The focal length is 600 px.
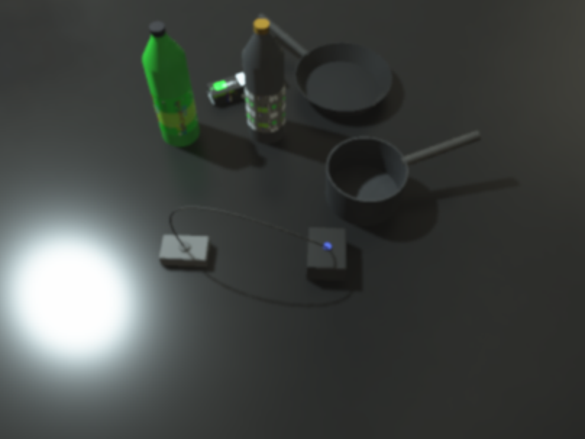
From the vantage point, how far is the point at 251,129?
139.0cm

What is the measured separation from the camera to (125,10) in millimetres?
1668

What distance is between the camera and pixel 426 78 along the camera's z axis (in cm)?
152.3

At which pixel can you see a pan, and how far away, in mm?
(338,76), 1523 mm

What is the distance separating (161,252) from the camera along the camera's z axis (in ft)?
3.974

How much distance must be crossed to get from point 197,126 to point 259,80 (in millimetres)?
234

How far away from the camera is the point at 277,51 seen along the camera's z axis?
3.966ft

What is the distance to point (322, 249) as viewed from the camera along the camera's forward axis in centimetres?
119.0

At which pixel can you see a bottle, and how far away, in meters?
(170, 87), 1.243 meters

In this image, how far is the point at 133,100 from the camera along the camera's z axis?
4.857 feet

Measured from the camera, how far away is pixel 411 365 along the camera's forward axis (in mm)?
1115

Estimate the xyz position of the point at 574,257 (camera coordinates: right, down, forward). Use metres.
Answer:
(0.582, 0.077, 1.241)

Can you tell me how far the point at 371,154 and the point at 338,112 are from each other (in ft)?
0.505

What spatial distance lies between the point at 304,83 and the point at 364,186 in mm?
344

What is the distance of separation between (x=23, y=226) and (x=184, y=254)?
14.40 inches

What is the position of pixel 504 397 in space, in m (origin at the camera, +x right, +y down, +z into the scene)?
(0.381, 0.319, 1.083)
